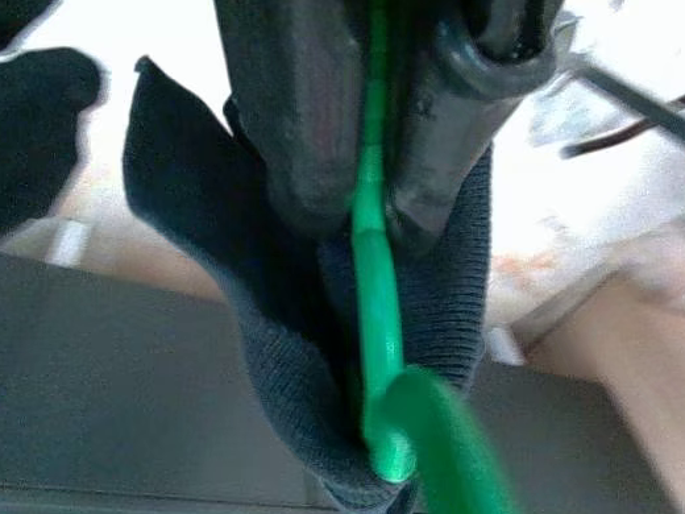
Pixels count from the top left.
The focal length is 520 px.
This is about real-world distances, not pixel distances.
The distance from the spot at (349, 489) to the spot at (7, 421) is 0.600 m.
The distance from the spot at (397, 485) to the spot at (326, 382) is 0.020 m.
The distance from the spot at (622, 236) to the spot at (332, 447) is 1.226 m.
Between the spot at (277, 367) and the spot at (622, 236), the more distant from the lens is the spot at (622, 236).
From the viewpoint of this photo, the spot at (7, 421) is 0.546 m away.
